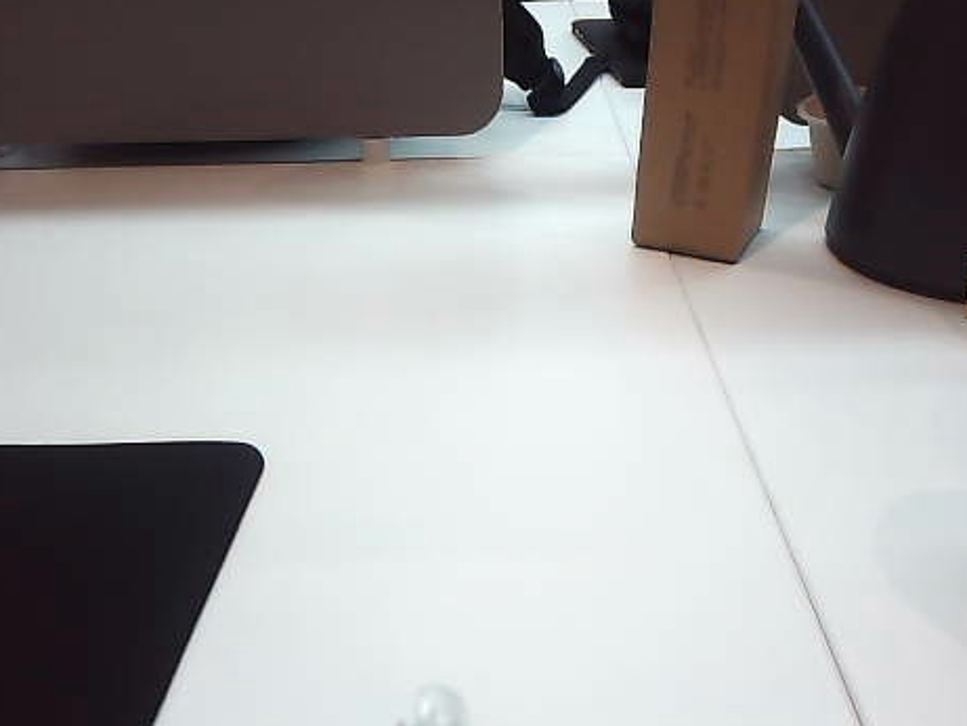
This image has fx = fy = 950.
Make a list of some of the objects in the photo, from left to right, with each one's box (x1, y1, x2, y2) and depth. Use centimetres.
- black mouse pad: [573, 19, 648, 88]; 93.9 cm
- white round object: [797, 94, 843, 191]; 66.4 cm

